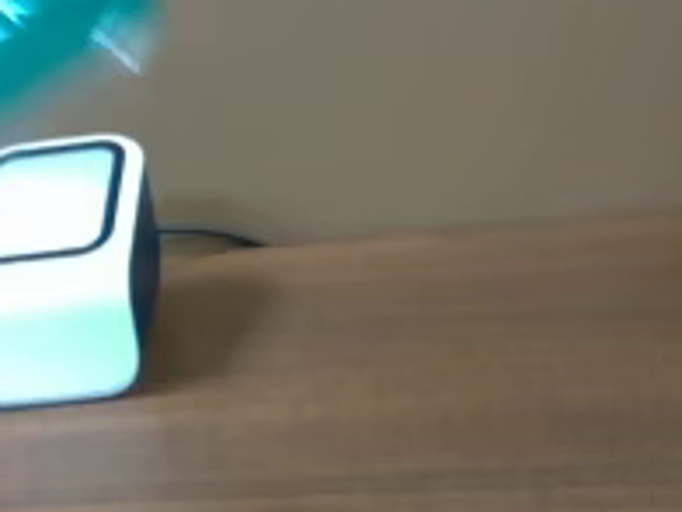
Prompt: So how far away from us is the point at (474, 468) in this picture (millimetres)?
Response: 430 millimeters.

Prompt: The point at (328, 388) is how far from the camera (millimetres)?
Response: 497 millimeters.

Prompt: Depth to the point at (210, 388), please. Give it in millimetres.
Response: 510 millimeters.

